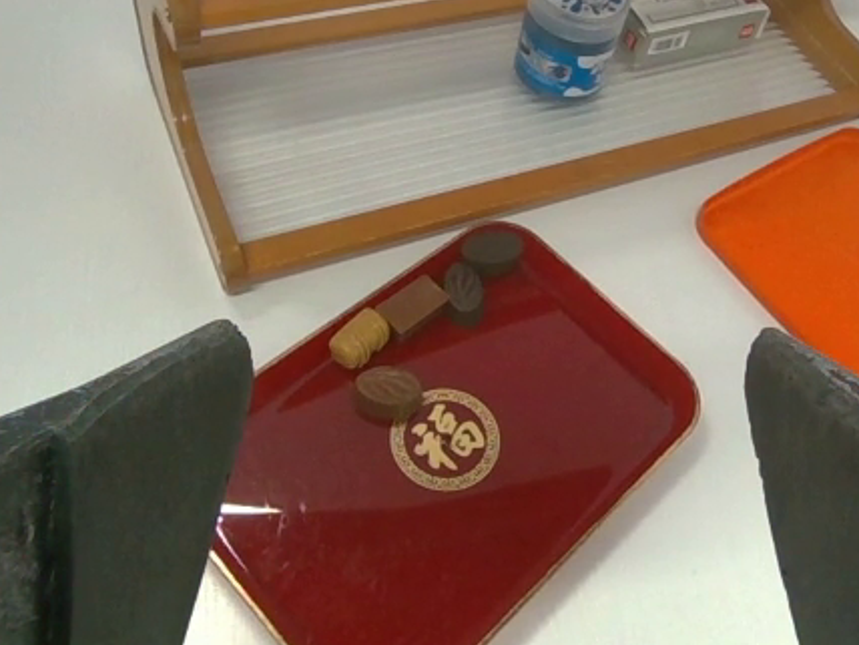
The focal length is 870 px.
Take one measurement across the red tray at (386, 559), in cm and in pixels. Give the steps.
Actual span ~ 24.0 cm
Edge pixels: (264, 620), (587, 284)
Apparent span = sqrt((587 - 264)**2 + (620 - 284)**2) = 466 px
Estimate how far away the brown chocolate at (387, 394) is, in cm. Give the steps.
Actual span ~ 3.3 cm
Edge pixels: (356, 394), (422, 394)
Apparent span = 422 - 356 = 66 px
Depth = focal length * actual span / apparent span = 870 * 3.3 / 66 = 43.5 cm
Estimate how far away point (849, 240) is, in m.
0.581
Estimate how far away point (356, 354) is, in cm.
44.4
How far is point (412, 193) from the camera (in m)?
0.534
